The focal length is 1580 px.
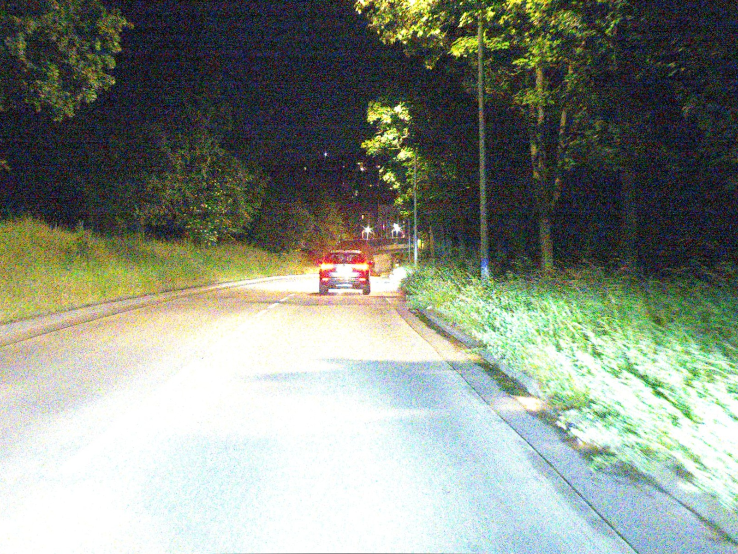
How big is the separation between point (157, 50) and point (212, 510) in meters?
51.7

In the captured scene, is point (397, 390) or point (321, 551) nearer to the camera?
point (321, 551)

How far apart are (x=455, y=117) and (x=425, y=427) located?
30740 millimetres

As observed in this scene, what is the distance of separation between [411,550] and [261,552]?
2.45ft

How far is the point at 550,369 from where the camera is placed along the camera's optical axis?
1700 centimetres

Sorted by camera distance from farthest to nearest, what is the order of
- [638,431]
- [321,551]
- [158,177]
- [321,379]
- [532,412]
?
1. [158,177]
2. [321,379]
3. [532,412]
4. [638,431]
5. [321,551]

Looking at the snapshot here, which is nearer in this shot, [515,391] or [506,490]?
[506,490]

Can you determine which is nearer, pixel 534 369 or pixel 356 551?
pixel 356 551

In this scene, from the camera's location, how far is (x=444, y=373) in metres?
19.4

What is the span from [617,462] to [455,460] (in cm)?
125

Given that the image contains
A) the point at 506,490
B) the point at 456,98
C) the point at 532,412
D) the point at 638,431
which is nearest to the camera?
the point at 506,490

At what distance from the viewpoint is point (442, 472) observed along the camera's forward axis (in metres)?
10.8

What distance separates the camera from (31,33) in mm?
26014

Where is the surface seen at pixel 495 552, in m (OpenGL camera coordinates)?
(0.64, -1.39, -8.02)

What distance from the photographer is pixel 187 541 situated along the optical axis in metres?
8.05

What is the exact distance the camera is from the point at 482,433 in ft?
43.1

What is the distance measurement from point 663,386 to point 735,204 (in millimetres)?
29152

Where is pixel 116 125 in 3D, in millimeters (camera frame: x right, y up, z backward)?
(-9348, 5556, -58418)

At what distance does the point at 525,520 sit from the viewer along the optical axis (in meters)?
8.89

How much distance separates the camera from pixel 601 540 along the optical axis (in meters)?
8.32

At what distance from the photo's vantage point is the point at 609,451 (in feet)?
38.7

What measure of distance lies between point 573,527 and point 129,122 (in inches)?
2029

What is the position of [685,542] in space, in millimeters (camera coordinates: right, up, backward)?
(1648, -1371, -8267)
